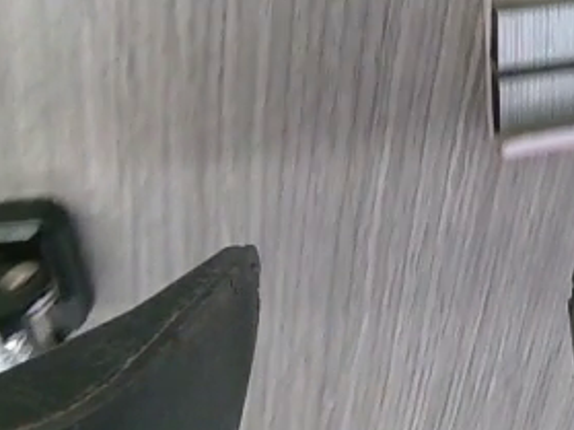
What distance is point <498, 245> from the camera at? Roughly is fine. Write numbers in words.
Twenty centimetres
At what distance from the camera does point <167, 85> appear? Roughly is fine. Write numbers in words.
Seventeen centimetres
Tell me which of point <350, 48> and point <416, 404> sits nearer to the lens.
Point <350, 48>
Does point <371, 73> fall at a range of less than 7 centimetres from the camera? True or false?
False
Tell me the distance from the camera to point <482, 352>. Roughly is fine. Write numbers in words.
Twenty-two centimetres
Please report the distance between the lens and point <272, 272>. Roughly is fine. Write numbers in words.
Twenty centimetres
